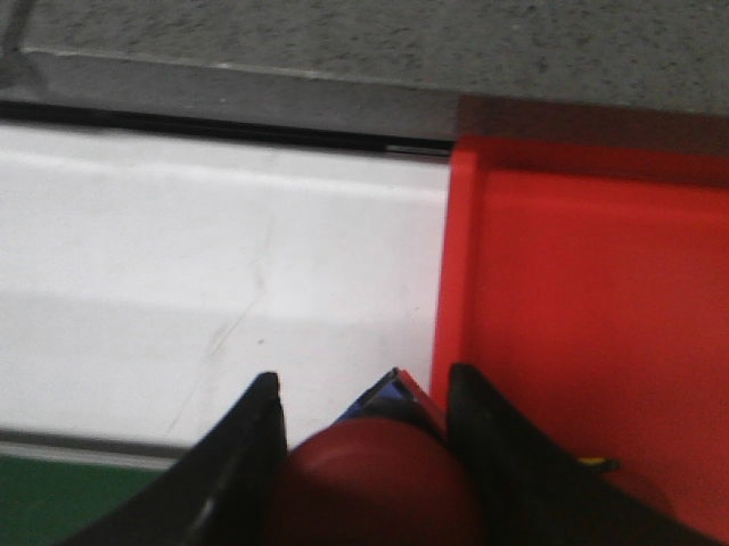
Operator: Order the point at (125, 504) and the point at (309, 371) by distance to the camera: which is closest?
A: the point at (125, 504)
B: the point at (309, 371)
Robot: A
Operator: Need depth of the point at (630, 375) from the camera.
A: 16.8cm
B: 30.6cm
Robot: B
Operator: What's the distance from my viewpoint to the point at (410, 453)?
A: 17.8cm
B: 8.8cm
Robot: B
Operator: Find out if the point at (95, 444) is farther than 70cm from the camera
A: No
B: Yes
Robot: A
